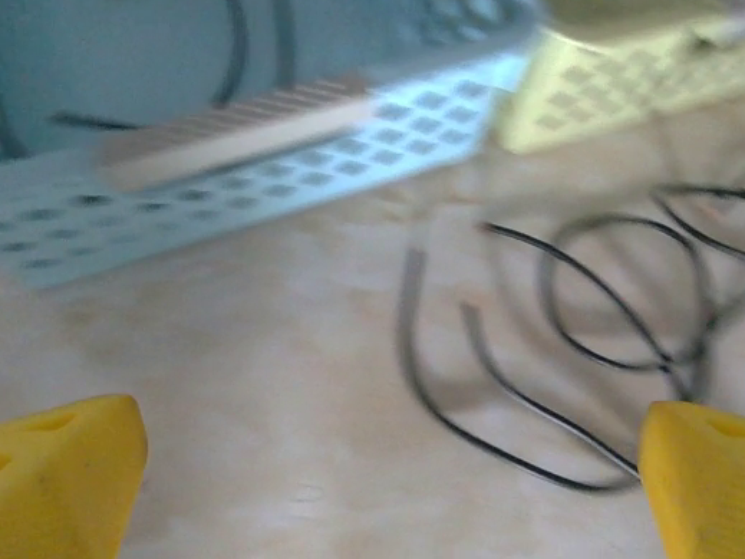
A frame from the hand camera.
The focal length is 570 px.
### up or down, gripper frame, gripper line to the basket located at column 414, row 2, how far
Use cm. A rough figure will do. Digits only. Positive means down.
-5

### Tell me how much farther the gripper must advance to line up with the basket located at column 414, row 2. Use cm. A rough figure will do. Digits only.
22

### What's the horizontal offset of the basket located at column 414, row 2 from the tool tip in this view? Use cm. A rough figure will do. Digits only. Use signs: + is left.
-1

